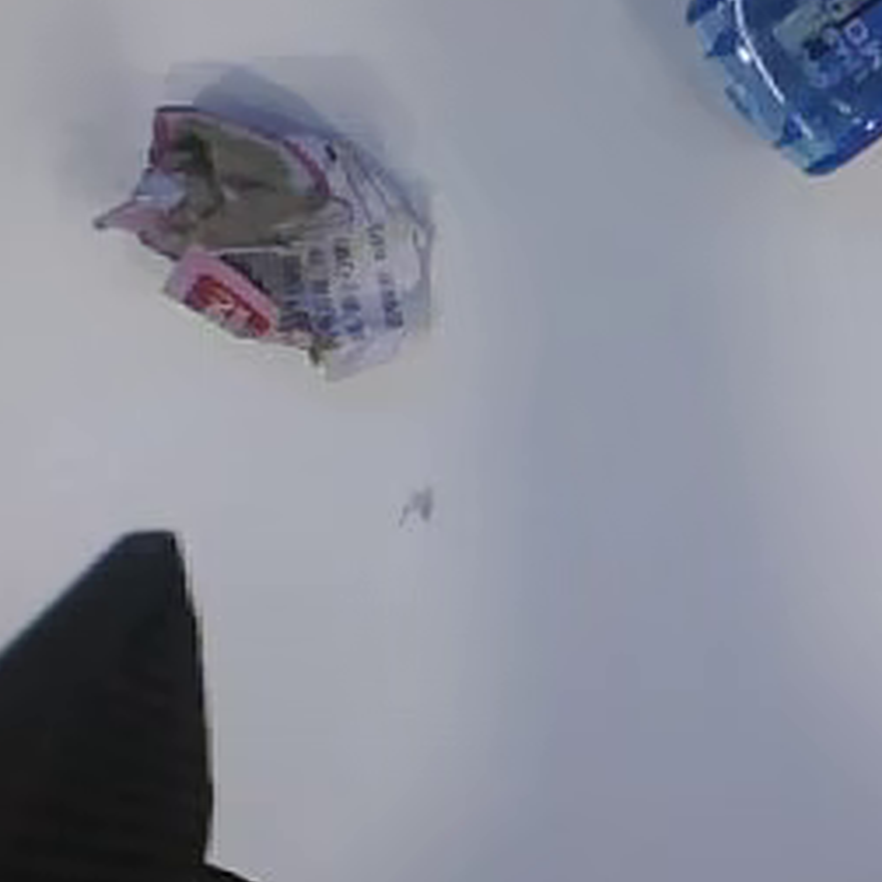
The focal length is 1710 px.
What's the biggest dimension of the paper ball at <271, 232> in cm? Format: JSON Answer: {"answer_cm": 5.8}
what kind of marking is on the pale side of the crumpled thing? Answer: rows of dark printed characters
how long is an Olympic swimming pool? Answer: 50 m
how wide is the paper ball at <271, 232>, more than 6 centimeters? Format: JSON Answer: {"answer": false}
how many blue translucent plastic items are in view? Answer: just one
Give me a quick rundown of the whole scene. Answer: A crumpled printed wrapper or piece of paper lies on a plain pale surface at upper left, with part of a shiny blue plastic item cut off at the top right. A dark gripper finger pokes in from the lower left. There's a small grey smudge on the surface, and the rest is mostly empty.
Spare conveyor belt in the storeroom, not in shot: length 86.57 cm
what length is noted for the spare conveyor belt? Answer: 86.57 cm
